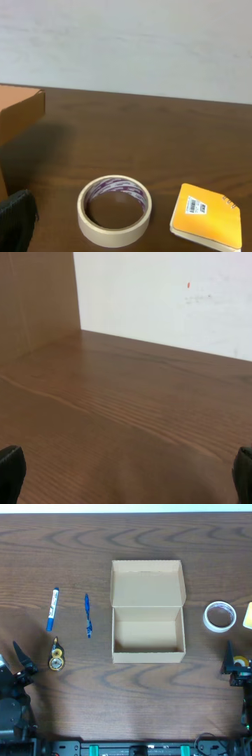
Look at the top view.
For the arm to point straight at the yellow notepad @ (207, 217), its up/down shift in the gripper's own frame is 148 millimeters down.
Along where the gripper points, the separation between its tips and the yellow notepad @ (207, 217) is 135 millimeters.
In the pointing direction, the distance still to close between the jaws and the tape roll @ (114, 209) is 151 millimeters.
Aiming the tool tip at the tape roll @ (114, 209) without moving forward requires 40 millimeters left and 151 millimeters down.
In this image, the yellow notepad @ (207, 217) sits on the gripper's right.
